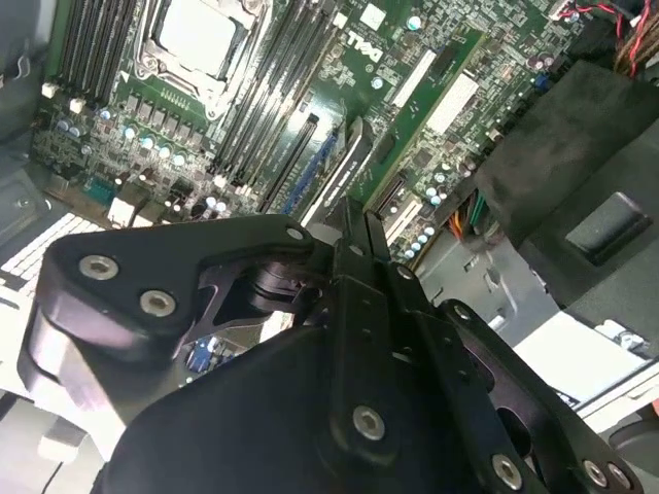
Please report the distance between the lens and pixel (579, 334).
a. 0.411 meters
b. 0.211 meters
b.
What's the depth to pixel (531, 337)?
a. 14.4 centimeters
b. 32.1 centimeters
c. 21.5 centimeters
c.
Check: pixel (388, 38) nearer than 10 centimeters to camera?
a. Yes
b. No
b.
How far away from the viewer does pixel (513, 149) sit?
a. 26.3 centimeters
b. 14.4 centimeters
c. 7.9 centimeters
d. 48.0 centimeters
a.
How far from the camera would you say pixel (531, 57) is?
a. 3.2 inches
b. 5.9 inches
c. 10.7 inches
c.
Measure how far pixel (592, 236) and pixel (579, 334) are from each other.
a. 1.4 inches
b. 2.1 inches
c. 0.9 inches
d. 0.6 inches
b.
